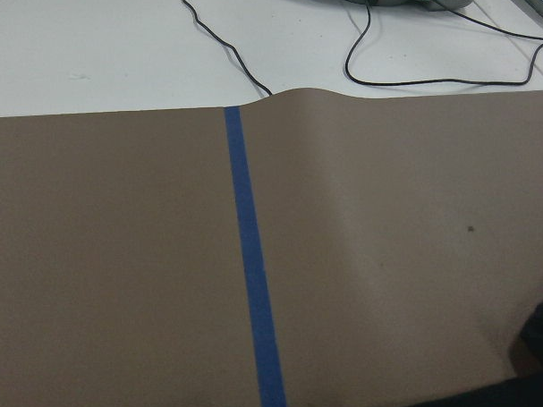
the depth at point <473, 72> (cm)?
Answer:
51.9
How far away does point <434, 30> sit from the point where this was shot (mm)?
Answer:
576
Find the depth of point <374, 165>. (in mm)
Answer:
255
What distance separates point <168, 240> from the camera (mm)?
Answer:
213
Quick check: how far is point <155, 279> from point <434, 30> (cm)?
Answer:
54.5
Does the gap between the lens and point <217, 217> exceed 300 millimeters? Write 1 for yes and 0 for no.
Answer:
0
